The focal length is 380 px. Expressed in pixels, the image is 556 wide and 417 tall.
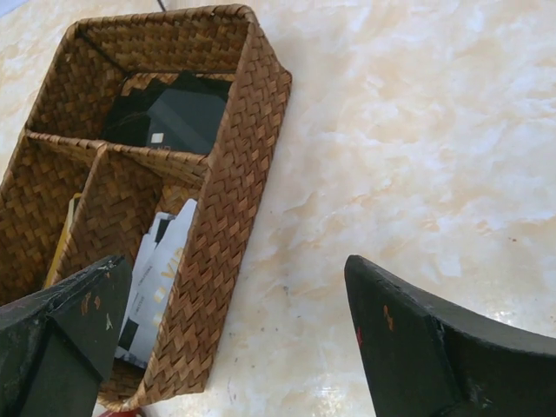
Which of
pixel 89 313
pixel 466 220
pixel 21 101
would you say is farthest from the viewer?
pixel 21 101

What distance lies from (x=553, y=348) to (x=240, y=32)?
264mm

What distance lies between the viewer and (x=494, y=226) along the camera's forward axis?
0.784 feet

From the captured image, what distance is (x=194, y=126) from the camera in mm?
309

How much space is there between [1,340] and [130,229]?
236 mm

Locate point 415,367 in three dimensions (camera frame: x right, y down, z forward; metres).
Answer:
(0.033, 0.038, 0.092)

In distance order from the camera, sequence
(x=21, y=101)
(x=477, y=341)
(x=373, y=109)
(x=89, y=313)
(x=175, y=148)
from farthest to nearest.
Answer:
(x=21, y=101), (x=175, y=148), (x=373, y=109), (x=89, y=313), (x=477, y=341)

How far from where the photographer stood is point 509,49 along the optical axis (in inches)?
10.59

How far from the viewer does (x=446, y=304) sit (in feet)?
0.326

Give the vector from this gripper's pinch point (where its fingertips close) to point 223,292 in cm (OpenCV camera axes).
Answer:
(-2.0, 3.6, 10.9)

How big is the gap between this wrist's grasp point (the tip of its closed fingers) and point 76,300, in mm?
63

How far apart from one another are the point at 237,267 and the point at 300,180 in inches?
3.12

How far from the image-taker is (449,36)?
284 mm

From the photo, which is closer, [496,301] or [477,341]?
[477,341]

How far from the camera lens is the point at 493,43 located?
273 millimetres

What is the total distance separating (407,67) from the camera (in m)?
0.287

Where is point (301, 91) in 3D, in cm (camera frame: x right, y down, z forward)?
(1.8, -9.4, 30.5)

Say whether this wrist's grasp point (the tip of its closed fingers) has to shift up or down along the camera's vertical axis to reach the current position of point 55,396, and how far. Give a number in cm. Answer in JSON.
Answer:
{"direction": "down", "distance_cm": 2.4}

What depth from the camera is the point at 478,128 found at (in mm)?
259

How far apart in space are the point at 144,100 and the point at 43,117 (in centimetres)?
9.0

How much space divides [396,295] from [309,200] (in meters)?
0.177

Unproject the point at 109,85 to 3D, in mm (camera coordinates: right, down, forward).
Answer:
(-165, -121, 354)

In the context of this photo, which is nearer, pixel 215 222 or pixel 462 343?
pixel 462 343

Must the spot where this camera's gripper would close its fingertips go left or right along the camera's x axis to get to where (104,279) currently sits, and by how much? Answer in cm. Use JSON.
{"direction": "left", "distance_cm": 3.9}

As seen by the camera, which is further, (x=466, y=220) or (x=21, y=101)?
(x=21, y=101)

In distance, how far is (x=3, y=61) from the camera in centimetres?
47.0

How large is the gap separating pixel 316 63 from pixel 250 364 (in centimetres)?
23.6
